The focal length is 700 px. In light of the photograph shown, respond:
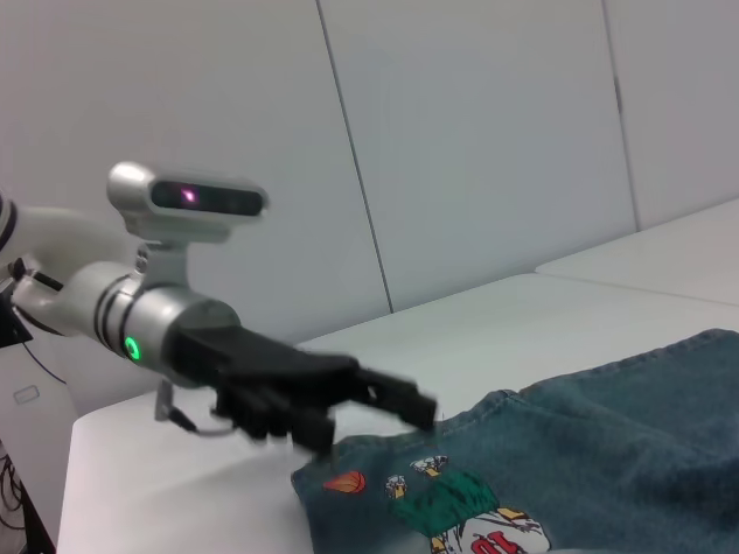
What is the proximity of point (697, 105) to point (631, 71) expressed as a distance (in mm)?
125

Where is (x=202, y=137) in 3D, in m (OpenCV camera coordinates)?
(-0.192, -0.162, 0.820)

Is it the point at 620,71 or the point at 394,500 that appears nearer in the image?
the point at 394,500

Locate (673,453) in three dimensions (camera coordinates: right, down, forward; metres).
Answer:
(0.146, 0.085, 0.342)

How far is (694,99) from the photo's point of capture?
1.018m

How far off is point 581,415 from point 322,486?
170 mm

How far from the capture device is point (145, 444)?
2.119 feet

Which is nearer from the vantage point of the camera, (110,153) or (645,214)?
(110,153)

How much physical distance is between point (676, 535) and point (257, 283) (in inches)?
24.71

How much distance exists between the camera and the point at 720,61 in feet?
3.349

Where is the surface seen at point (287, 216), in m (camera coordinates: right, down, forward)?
(-0.100, -0.075, 0.867)

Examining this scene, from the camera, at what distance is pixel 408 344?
763 mm

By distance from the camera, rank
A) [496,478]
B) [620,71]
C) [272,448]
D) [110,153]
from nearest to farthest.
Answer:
[496,478] → [272,448] → [110,153] → [620,71]

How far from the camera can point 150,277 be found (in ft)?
1.532

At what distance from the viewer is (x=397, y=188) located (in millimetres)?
906

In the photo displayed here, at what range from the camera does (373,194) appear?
0.896 m

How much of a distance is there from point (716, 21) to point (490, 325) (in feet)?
1.980

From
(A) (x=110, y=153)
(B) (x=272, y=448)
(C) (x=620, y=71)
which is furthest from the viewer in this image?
(C) (x=620, y=71)

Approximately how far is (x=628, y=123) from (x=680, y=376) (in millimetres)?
587

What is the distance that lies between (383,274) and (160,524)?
49.5 centimetres

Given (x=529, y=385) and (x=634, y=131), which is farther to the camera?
(x=634, y=131)

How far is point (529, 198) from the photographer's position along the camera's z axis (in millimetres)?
966

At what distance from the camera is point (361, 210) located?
2.938 ft
